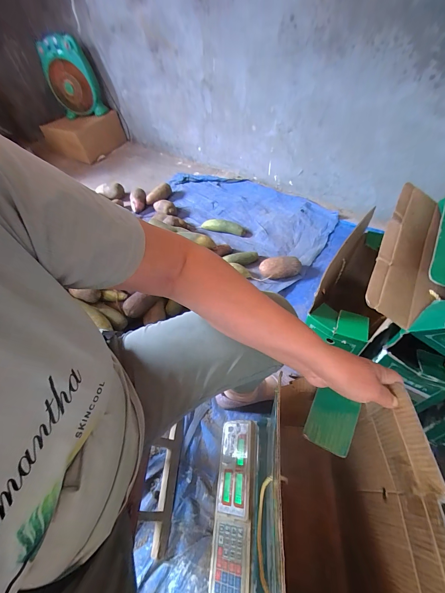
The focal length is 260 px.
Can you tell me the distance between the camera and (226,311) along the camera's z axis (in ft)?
1.006

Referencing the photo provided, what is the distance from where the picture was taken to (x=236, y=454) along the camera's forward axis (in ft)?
2.020

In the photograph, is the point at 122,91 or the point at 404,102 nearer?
the point at 404,102

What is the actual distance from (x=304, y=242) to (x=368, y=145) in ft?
1.333

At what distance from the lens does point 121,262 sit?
248 millimetres

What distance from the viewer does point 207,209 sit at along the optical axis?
3.990 ft

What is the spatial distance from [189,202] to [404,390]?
1.156m

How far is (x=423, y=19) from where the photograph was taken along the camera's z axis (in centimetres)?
68.2

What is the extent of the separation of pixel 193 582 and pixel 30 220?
743mm

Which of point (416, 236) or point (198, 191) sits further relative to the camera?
point (198, 191)

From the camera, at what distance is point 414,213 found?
1.811 ft

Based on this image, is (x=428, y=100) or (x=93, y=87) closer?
(x=428, y=100)

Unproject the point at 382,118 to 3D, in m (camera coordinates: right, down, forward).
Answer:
(0.540, -0.600, 0.871)

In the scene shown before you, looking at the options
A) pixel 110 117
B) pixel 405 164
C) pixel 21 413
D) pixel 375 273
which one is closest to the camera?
pixel 21 413

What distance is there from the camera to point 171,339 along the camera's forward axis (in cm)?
39.3

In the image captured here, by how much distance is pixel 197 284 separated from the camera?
311 millimetres

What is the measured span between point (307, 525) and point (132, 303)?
2.250 feet

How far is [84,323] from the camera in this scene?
0.780 feet

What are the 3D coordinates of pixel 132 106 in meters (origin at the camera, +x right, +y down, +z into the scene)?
(-0.435, -0.923, 1.254)

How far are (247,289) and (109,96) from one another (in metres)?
1.458

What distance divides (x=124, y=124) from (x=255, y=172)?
2.414 ft

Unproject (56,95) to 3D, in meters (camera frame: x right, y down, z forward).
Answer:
(-0.800, -0.970, 1.247)

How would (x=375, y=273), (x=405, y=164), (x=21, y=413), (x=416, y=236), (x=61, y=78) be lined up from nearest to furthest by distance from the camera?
(x=21, y=413) → (x=375, y=273) → (x=416, y=236) → (x=405, y=164) → (x=61, y=78)
